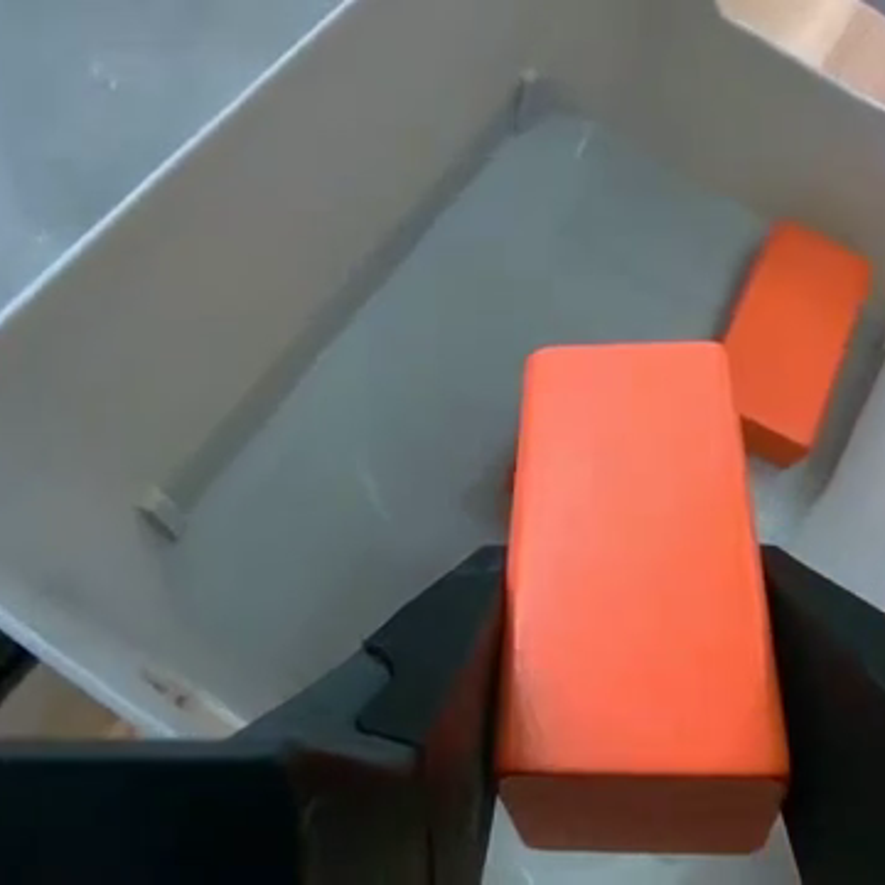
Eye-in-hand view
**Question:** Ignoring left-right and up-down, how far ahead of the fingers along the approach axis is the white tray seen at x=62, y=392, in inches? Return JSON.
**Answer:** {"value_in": 0.8}

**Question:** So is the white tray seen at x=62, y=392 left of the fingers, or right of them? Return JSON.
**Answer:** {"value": "left"}

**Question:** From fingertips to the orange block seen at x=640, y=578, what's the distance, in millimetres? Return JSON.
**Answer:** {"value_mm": 17}

